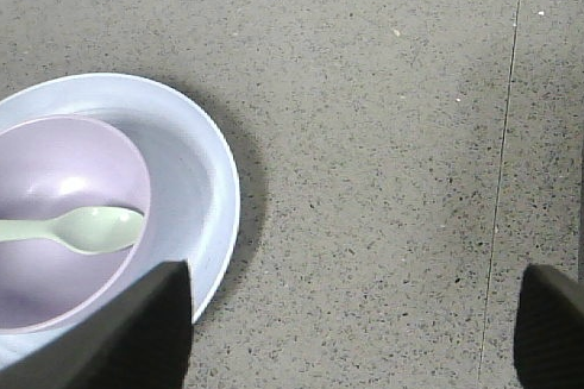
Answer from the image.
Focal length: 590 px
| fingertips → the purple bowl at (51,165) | 0.361 m |
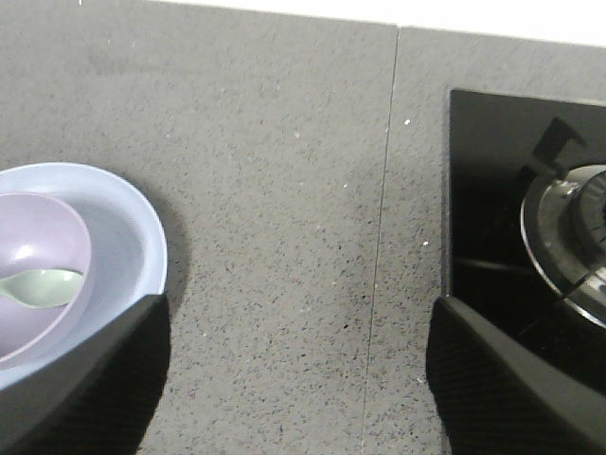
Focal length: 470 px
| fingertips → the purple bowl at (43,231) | 0.345 m |
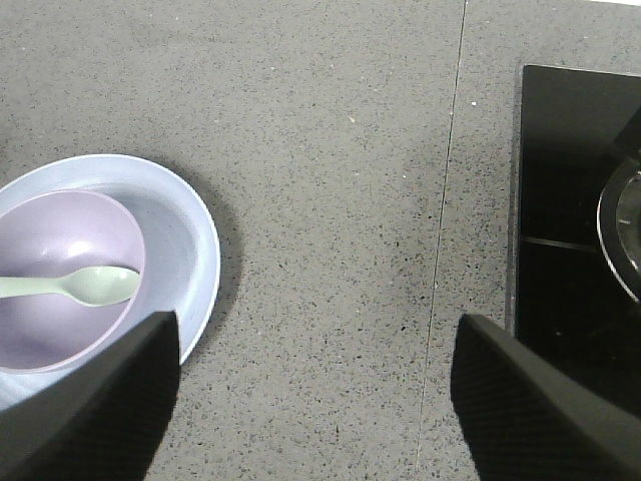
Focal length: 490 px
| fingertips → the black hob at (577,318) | 0.311 m |
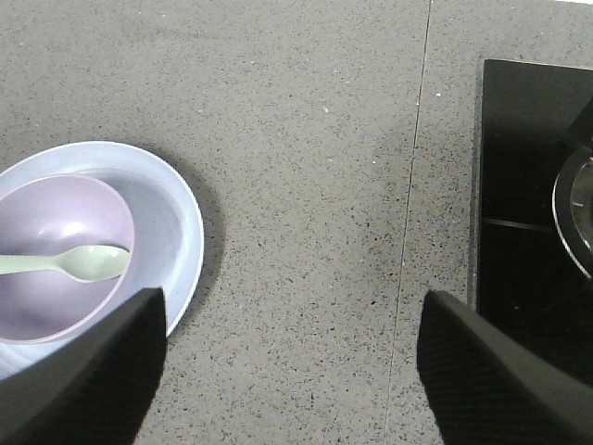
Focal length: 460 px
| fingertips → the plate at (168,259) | 0.288 m |
